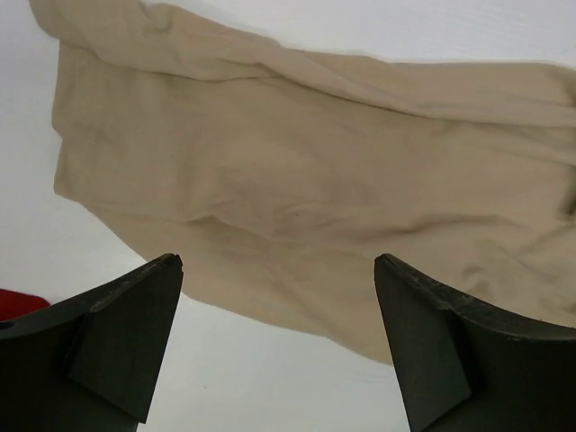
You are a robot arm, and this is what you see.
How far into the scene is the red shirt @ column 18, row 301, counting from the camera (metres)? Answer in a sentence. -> The photo places the red shirt @ column 18, row 301 at a depth of 0.286 m.
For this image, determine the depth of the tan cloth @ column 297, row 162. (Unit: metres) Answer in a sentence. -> The range from the camera to the tan cloth @ column 297, row 162 is 0.263 m.
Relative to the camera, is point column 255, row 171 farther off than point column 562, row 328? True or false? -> true
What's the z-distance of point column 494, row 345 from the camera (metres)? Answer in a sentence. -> Relative to the camera, point column 494, row 345 sits at a depth of 0.063 m.
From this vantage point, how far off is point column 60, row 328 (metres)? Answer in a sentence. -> The distance from the camera to point column 60, row 328 is 0.073 m.
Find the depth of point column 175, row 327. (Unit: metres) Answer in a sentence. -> From the lens, point column 175, row 327 is about 0.297 m away.
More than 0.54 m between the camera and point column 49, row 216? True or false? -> false
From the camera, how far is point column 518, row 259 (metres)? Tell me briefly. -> The depth of point column 518, row 259 is 0.286 m.
